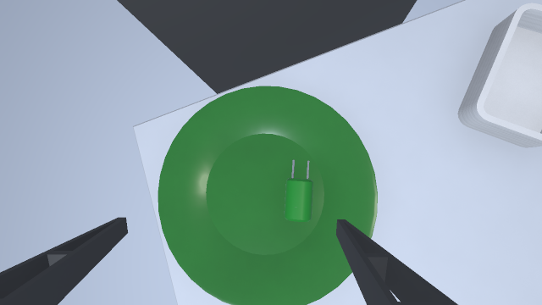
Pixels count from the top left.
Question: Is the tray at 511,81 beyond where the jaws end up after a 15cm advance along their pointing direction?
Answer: no

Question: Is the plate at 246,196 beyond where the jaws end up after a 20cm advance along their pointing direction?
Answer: no

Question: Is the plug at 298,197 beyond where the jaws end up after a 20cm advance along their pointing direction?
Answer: no

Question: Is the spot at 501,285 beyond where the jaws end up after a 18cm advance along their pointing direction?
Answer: no

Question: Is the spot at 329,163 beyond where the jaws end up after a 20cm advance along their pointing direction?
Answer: no

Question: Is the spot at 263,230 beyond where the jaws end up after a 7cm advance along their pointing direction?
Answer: yes

